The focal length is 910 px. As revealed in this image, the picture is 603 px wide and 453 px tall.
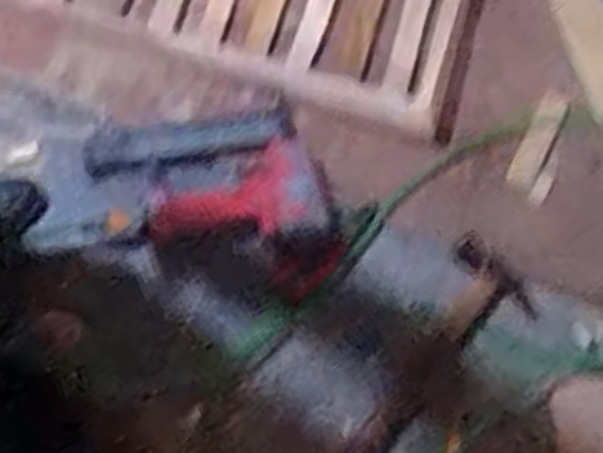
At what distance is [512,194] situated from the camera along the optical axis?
1394mm

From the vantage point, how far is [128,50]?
1353 millimetres

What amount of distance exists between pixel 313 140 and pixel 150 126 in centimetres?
24.0

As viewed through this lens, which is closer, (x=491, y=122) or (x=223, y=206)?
(x=223, y=206)

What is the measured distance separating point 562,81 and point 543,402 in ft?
1.631

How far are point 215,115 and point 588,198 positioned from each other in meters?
0.570

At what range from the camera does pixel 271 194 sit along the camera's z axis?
125.1 cm

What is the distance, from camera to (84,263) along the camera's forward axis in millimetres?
1252

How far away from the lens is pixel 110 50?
1351mm

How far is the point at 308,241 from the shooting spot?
4.096 ft

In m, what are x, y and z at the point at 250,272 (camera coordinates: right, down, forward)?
(-0.070, 0.063, 1.241)

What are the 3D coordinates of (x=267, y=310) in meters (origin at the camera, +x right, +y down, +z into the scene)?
(-0.047, 0.115, 1.240)

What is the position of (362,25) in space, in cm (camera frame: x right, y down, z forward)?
(9.4, -31.1, 140.3)

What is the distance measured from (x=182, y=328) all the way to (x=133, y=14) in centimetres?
49.3

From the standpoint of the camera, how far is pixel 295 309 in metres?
1.245

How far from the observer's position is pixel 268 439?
1204 mm

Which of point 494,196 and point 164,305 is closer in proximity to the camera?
point 164,305

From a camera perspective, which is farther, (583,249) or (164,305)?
(583,249)

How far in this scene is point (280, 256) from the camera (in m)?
1.247

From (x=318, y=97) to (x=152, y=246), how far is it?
32.3 cm

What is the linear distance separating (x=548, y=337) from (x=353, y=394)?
275 millimetres
